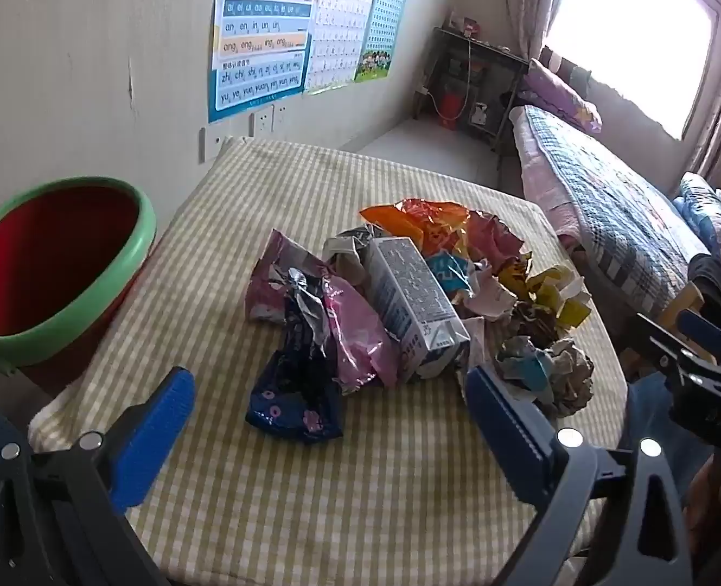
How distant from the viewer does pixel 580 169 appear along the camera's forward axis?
71.1cm

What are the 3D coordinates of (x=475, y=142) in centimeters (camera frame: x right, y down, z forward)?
(85.0, -106.2, 213.7)

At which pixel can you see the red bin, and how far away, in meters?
(57,271), 0.316 meters

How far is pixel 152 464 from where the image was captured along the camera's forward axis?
0.069 meters

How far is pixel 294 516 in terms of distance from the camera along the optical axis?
166 mm

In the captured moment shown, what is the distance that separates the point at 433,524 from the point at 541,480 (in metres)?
0.160

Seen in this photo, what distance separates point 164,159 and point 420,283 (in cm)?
58.9

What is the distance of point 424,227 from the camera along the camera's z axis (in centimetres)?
29.9

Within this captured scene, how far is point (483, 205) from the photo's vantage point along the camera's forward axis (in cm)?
47.8

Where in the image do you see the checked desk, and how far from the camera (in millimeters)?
[361,504], 181 millimeters

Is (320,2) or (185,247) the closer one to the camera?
(185,247)

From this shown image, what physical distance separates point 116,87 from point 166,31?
5.36 inches

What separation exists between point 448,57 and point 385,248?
249.9 cm

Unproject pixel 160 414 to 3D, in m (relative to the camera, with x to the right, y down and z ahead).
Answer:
(-0.056, 0.036, 0.079)

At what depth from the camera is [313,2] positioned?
651 millimetres

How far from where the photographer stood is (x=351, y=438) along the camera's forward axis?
21.1 centimetres

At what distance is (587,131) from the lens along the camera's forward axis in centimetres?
161.5

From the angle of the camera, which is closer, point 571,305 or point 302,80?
point 571,305

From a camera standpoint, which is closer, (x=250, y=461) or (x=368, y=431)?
(x=250, y=461)
